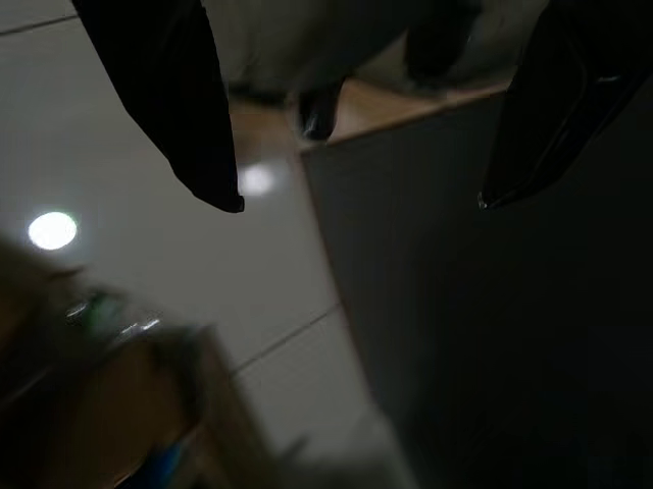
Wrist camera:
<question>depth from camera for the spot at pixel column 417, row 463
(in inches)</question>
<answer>About 31 in from the camera.</answer>
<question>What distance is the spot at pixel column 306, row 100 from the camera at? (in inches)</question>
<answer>The spot at pixel column 306, row 100 sits about 27 in away.</answer>
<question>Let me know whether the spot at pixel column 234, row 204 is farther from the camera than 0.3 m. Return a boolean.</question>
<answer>false</answer>
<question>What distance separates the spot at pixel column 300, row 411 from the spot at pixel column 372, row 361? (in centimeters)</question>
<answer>Approximately 18 cm.</answer>
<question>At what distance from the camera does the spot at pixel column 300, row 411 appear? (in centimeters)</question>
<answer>Looks like 80 cm.</answer>
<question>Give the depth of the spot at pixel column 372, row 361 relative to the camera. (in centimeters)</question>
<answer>Maybe 84 cm.</answer>
